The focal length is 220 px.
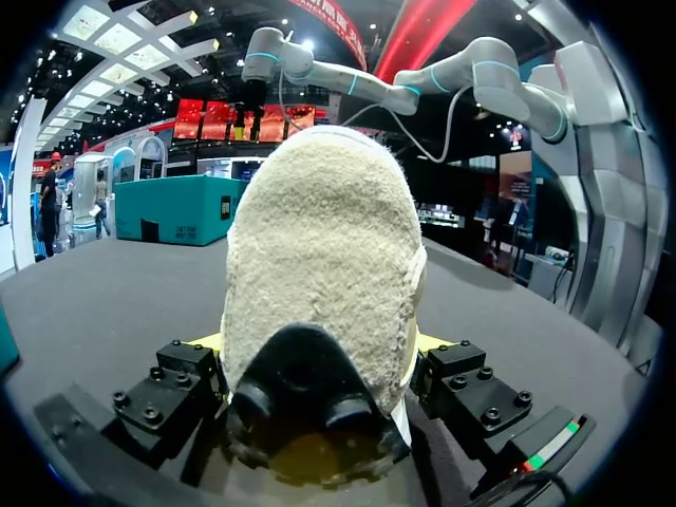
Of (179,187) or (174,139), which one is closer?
(179,187)

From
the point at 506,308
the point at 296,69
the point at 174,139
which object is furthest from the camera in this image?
the point at 174,139

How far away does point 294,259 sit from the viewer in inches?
2.75

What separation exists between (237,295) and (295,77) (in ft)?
2.47

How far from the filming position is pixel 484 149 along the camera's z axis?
2310 millimetres

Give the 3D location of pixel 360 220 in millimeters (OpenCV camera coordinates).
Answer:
(10, -11, 73)

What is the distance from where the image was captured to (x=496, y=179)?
2.78m

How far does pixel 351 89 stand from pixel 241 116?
36.3cm

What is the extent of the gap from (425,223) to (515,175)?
2290 mm

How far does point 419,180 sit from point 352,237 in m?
2.84

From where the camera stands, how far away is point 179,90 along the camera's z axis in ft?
11.62

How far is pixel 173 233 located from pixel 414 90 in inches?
31.51

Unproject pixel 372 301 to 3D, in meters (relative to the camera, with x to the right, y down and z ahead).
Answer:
(0.013, 0.015, 0.067)

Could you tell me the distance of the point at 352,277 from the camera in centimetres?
6.8

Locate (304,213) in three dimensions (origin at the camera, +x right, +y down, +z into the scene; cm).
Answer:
(-0.9, -1.3, 7.2)

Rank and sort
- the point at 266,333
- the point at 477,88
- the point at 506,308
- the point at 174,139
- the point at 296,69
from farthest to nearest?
1. the point at 174,139
2. the point at 296,69
3. the point at 477,88
4. the point at 506,308
5. the point at 266,333

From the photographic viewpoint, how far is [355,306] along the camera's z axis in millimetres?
66

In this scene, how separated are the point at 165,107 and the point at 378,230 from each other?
22.382 feet

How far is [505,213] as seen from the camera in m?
2.72

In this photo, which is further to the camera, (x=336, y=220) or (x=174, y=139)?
(x=174, y=139)

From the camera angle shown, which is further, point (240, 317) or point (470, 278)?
point (470, 278)

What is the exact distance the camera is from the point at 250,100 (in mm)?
492

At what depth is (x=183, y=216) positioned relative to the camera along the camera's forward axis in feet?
1.22
